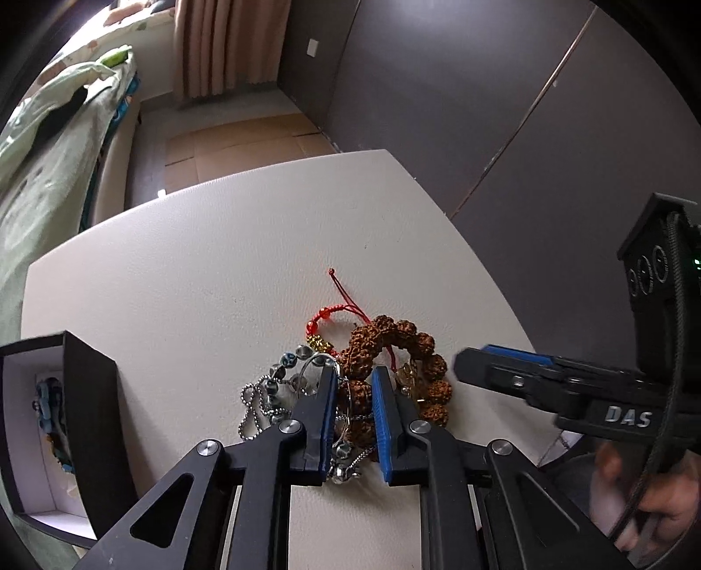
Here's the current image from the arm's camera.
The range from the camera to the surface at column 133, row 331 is 13.8 centimetres.
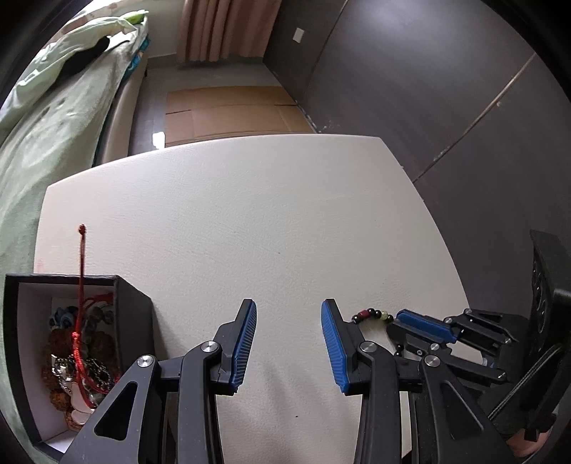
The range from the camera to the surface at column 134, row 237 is 13.7 centimetres.
